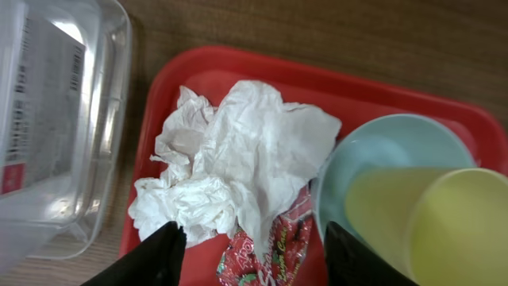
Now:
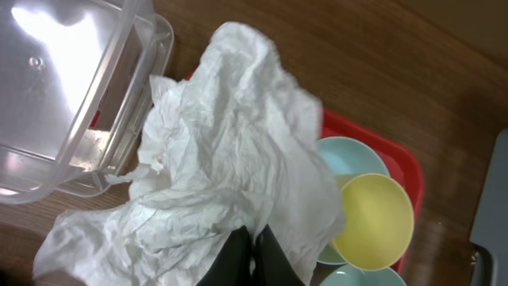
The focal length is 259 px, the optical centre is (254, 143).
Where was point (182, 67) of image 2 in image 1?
[152, 60]
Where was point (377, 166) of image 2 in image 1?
[449, 144]
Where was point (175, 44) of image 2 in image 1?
[136, 31]
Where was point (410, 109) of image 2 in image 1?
[474, 49]
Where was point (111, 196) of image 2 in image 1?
[102, 246]
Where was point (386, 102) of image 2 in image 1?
[438, 48]
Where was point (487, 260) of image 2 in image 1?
out of view
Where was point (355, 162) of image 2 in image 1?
[413, 143]
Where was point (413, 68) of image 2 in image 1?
out of view
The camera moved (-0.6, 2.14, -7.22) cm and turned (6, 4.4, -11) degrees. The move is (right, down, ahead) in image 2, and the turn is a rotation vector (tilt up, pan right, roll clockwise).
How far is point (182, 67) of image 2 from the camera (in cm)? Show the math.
Same point in image 1: (152, 60)
Lens distortion: small
With the camera's turn undone = (152, 60) rotated by (-6, -4.4, 11) degrees = (147, 67)
Disparity in x = 147 − 182 = -35 px
Pixels from centre = 147 − 254 = -107 px
Depth = (focal length × move right − pixels from centre × move ahead) / disparity = (259 × (-0.6) − (-107) × (-7.22)) / (-35) = (-155.4 − 772.54) / (-35) = -927.94 / (-35) = 26.5 cm
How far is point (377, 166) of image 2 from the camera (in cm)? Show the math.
Same point in image 1: (449, 144)
Lens distortion: small
With the camera's turn undone = (449, 144) rotated by (-6, -4.4, 11) degrees = (416, 204)
Disparity in x = 416 − 377 = 39 px
Pixels from centre = 416 − 254 = 162 px
Depth = (focal length × move right − pixels from centre × move ahead) / disparity = (259 × (-0.6) − 162 × (-7.22)) / 39 = (-155.4 − (-1169.64)) / 39 = 1014.24 / 39 = 26.0 cm
